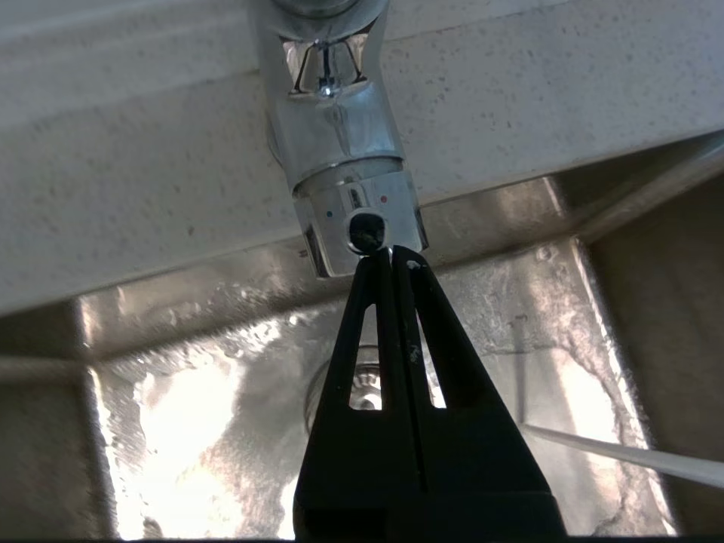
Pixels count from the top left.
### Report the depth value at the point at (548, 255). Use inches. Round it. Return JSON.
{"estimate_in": 16}

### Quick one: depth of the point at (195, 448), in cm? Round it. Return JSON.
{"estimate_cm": 38}

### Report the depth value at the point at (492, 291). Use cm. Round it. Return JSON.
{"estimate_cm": 40}

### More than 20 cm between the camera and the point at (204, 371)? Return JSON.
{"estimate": true}

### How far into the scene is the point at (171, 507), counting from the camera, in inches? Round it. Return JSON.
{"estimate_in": 15}

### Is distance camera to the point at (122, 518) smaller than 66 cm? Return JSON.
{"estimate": true}

